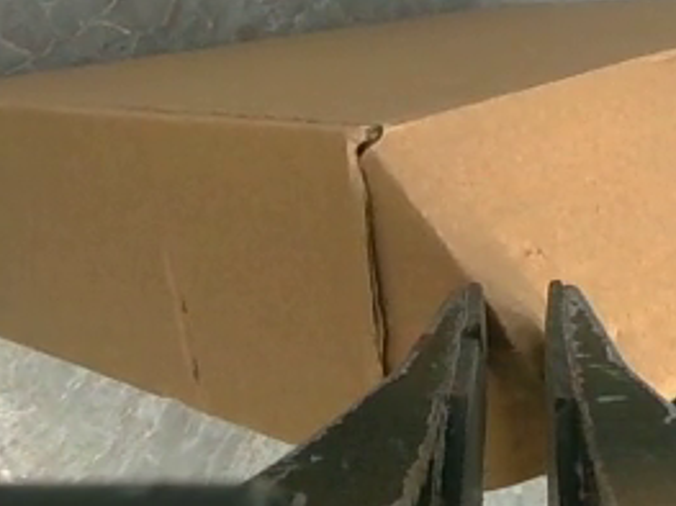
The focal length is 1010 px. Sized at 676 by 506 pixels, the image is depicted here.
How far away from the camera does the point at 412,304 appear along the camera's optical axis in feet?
0.513

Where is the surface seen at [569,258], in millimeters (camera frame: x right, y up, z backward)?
(37, -1, -161)

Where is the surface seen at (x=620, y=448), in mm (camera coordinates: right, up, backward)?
(24, -17, -86)

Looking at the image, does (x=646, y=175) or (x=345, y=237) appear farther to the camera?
(x=646, y=175)

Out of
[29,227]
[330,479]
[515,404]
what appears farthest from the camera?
[29,227]

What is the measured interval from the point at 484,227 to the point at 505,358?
21mm

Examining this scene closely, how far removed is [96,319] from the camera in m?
0.231

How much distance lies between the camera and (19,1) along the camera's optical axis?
0.314 meters

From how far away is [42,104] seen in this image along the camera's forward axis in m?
0.225

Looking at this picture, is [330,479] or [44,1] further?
[44,1]

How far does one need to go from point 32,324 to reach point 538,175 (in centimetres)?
14.1

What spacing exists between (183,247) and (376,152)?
57 mm

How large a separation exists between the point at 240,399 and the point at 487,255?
2.62 inches

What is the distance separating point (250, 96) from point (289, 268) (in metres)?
0.042

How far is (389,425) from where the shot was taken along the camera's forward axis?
95 millimetres

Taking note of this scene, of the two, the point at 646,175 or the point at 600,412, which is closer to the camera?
the point at 600,412

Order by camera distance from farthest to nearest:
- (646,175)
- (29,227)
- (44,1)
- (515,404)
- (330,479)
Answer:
(44,1), (29,227), (646,175), (515,404), (330,479)

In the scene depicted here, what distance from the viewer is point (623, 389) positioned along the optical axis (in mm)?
100

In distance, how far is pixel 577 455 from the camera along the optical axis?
3.54 inches

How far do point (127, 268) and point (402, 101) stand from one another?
7.2cm

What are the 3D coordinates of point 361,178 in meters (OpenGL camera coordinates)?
(0.004, 0.011, -0.155)

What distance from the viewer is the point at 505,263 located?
153mm

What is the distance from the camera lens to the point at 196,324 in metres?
0.201
